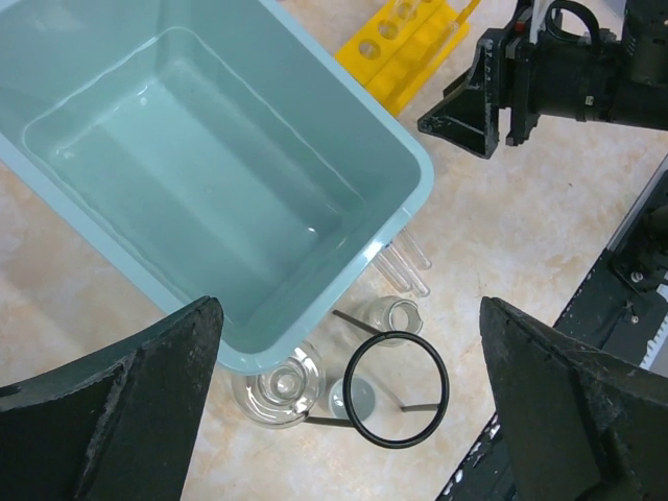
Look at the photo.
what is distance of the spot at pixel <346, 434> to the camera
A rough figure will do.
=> Somewhere near 43 centimeters.
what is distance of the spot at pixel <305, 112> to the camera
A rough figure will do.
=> Somewhere near 39 centimeters.
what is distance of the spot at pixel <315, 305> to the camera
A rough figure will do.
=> Somewhere near 30 centimeters.
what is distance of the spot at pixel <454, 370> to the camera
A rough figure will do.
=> Somewhere near 47 centimeters.
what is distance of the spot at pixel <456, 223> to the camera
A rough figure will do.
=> Somewhere near 51 centimeters.
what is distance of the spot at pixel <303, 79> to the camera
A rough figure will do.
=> Somewhere near 36 centimeters.
